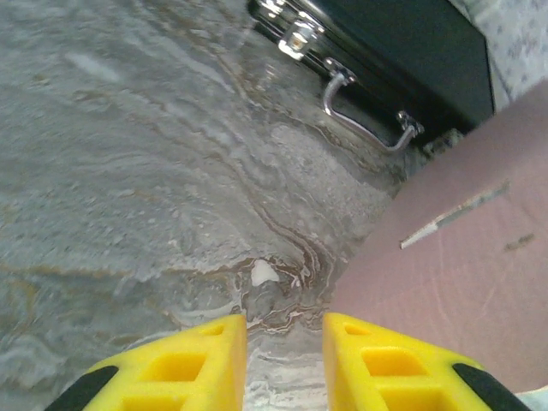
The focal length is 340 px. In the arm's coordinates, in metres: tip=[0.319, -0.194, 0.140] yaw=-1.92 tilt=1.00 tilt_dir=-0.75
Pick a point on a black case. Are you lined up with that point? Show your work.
Black case: pixel (409, 59)
Where the gripper would land if lowered straight down: (170, 347)
Error right in the image ≈ 0.171 m
Error up in the image ≈ 0.253 m
Image right, in the arm's axes = (cos(yaw), sin(yaw)) = (cos(-1.92), sin(-1.92)) = (-0.342, -0.940)
Image up, in the arm's axes = (-sin(yaw), cos(yaw)) = (0.940, -0.342)
Move = error right · image right + error up · image up = 0.171 · (-0.342, -0.940) + 0.253 · (0.940, -0.342) = (0.179, -0.247) m
Target = tip + move = (0.319, -0.194) + (0.179, -0.247) = (0.498, -0.441) m
Length of the move = √(0.179² + (-0.247)²) = 0.305 m
Lined up (within 0.02 m)? 0.305 ≥ 0.02, so no
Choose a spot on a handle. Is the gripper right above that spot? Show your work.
Handle: pixel (341, 76)
Where the gripper would land if lowered straight down: (170, 347)
Error right in the image ≈ 0.114 m
Error up in the image ≈ 0.231 m
Image right, in the arm's axes = (cos(yaw), sin(yaw)) = (cos(-1.92), sin(-1.92)) = (-0.342, -0.940)
Image up, in the arm's axes = (-sin(yaw), cos(yaw)) = (0.940, -0.342)
Move = error right · image right + error up · image up = 0.114 · (-0.342, -0.940) + 0.231 · (0.940, -0.342) = (0.178, -0.186) m
Target = tip + move = (0.319, -0.194) + (0.178, -0.186) = (0.497, -0.380) m
Length of the move = √(0.178² + (-0.186)²) = 0.257 m
Lined up (within 0.02 m)? 0.257 ≥ 0.02, so no
